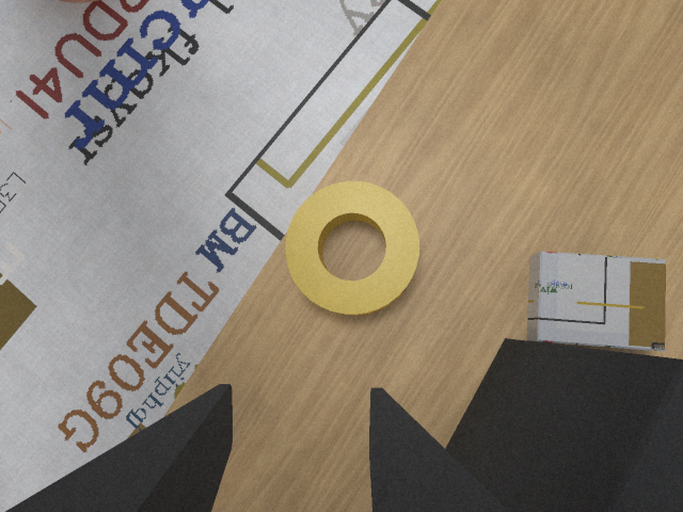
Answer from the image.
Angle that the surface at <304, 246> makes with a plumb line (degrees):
90 degrees
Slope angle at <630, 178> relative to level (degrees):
0 degrees
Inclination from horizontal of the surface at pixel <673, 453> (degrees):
0 degrees
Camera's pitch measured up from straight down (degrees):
9 degrees
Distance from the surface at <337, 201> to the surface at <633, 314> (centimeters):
14.0cm
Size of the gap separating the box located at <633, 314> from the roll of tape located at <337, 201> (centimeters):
5.4cm
